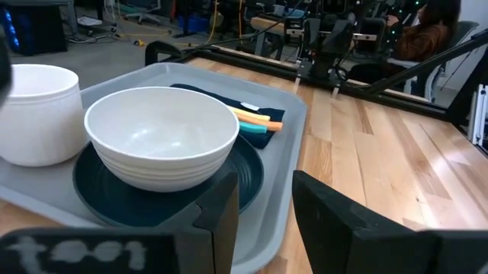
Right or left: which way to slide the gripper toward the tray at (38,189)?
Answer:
left
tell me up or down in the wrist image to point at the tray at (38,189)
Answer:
down
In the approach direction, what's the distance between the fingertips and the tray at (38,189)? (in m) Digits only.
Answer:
0.115
